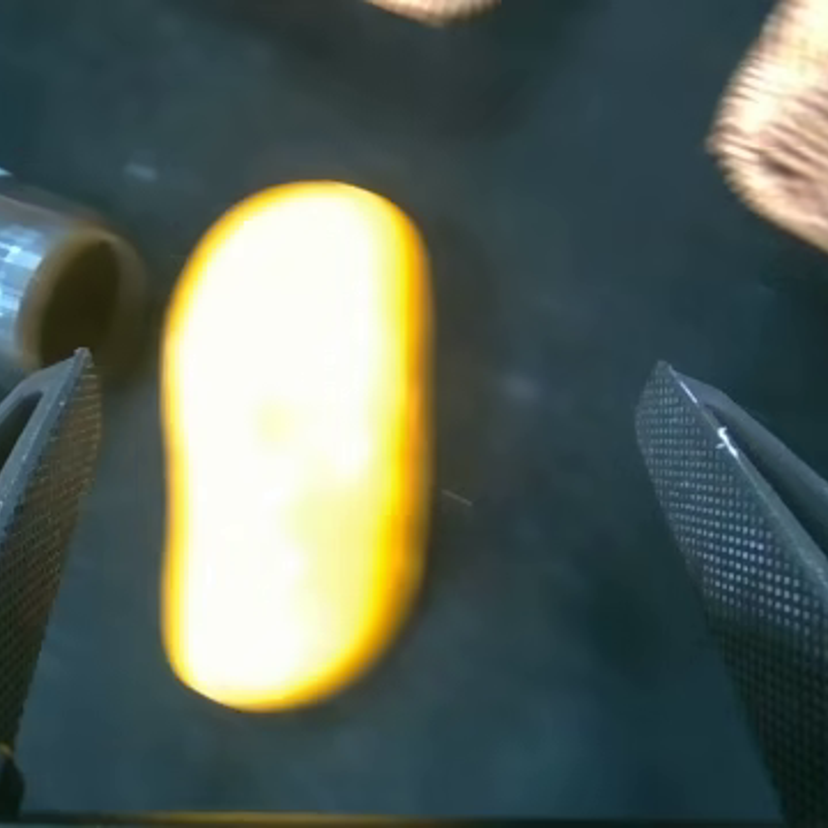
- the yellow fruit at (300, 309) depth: 0.161 m
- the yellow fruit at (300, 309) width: 0.059 m
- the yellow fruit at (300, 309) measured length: 0.116 m
